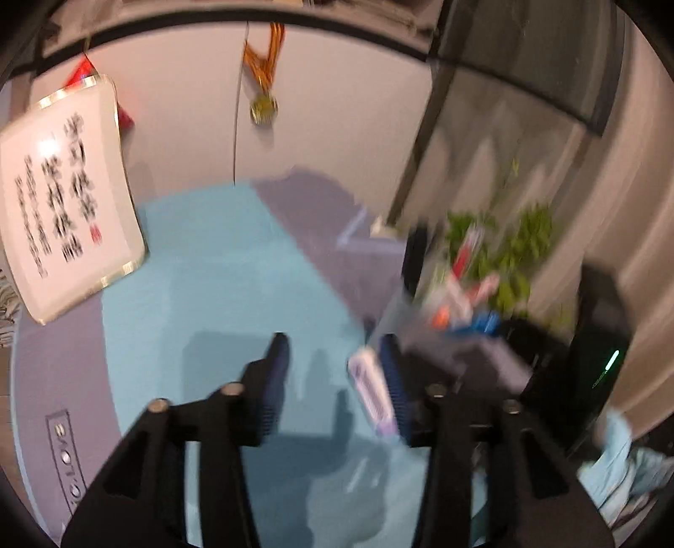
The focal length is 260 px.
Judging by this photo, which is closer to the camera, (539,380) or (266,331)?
(539,380)

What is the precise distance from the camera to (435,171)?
2.577 feet

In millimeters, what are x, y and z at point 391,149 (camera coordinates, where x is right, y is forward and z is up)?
(162, 707, 383)

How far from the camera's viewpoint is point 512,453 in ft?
0.145

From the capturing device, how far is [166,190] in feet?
1.564

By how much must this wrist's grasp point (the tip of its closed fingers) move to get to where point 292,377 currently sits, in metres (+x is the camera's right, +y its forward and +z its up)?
(-0.039, 0.074, -0.052)

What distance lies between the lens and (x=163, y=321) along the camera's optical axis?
0.206 metres

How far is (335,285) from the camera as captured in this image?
29.0 cm

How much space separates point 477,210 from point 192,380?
79.2 cm

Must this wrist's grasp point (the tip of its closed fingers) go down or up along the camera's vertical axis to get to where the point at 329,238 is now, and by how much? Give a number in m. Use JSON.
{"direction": "up", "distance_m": 0.085}

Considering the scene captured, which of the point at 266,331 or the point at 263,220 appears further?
the point at 263,220

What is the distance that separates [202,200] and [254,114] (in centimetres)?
25.2

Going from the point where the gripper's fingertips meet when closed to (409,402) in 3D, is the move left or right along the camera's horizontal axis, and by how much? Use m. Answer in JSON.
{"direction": "right", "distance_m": 0.023}

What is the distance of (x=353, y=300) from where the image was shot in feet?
0.919

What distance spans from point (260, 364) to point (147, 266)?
25.1cm

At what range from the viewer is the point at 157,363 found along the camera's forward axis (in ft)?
0.578

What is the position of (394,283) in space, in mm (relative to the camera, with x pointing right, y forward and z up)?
(70, 314, -9)

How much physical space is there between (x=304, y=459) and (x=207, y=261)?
0.748 feet

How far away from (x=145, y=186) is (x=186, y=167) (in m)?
0.110

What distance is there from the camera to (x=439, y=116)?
0.678 meters

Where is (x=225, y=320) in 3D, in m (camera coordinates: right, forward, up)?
(-0.107, 0.227, -0.042)

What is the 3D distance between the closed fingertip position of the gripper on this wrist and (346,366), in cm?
10.4

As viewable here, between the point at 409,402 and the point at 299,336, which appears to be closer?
the point at 409,402

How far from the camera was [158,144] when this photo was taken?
39.4 centimetres

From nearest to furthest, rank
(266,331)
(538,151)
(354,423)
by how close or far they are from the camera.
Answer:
(354,423) → (266,331) → (538,151)

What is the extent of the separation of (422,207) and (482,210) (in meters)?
0.254

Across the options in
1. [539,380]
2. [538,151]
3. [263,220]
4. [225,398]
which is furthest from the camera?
[538,151]
